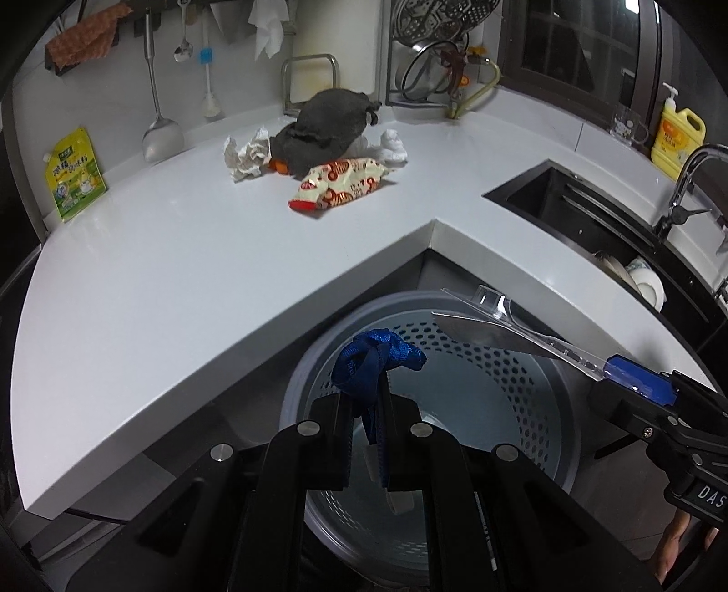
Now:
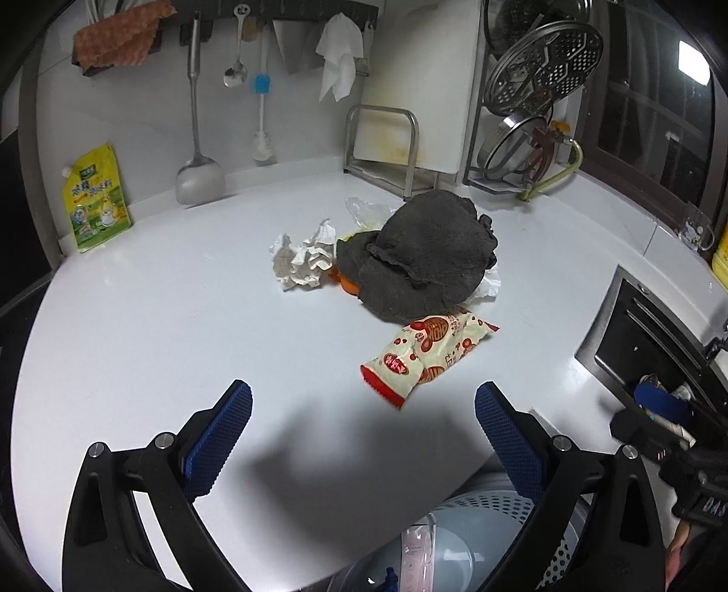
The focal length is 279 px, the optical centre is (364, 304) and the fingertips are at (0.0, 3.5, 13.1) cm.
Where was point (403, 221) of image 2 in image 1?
[310, 109]
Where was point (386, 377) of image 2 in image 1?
[302, 196]
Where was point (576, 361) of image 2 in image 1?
[485, 198]
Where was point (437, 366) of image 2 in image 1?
[345, 192]
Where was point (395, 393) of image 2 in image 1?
[309, 202]
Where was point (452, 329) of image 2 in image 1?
[353, 166]
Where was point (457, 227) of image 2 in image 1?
[343, 101]
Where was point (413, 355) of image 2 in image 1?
[320, 178]
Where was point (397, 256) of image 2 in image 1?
[308, 130]
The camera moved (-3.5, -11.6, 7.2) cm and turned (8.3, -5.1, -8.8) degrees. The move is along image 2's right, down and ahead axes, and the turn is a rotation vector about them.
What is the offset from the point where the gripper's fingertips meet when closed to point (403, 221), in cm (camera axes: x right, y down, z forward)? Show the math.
Match in image 1: (310, 109)
Lens distortion: too large to triangulate
Depth: about 19.7 cm
Right of the camera: about 2.9 cm
Down from the camera: about -6.1 cm
From the fingertips = (right, down, depth) - fingertips = (2.9, -6.1, 19.7) - (0.0, 3.5, 13.1) = (2.9, -9.6, 6.6) cm
Between the fingers? no
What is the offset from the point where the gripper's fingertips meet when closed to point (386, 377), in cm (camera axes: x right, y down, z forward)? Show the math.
Match in image 1: (302, 196)
Lens distortion: too large to triangulate
Depth: about 18.0 cm
Right of the camera = (x - centre x) * depth / focal length = (386 - 364) * 18.0 / 279 = 1.4 cm
Down from the camera = (y - centre y) * depth / focal length = (377 - 304) * 18.0 / 279 = 4.7 cm
From the fingertips = (right, down, depth) - fingertips = (1.4, 4.7, 18.0) - (0.0, 3.5, 13.1) = (1.4, 1.2, 4.9) cm
Between the fingers? no
